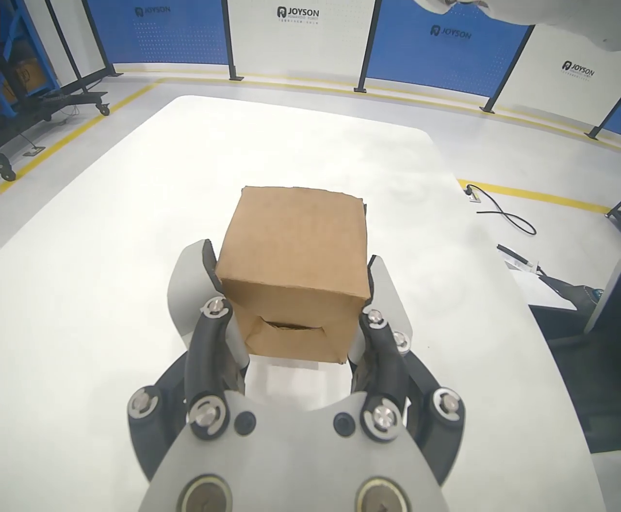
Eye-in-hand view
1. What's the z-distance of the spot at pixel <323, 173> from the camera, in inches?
14.5 in
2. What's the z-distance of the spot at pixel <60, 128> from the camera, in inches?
67.3 in
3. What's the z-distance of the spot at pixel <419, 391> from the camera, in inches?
3.0 in
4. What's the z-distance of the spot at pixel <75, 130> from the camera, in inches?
66.3 in
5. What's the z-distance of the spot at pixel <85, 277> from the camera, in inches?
8.5 in
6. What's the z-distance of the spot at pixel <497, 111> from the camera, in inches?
98.0 in
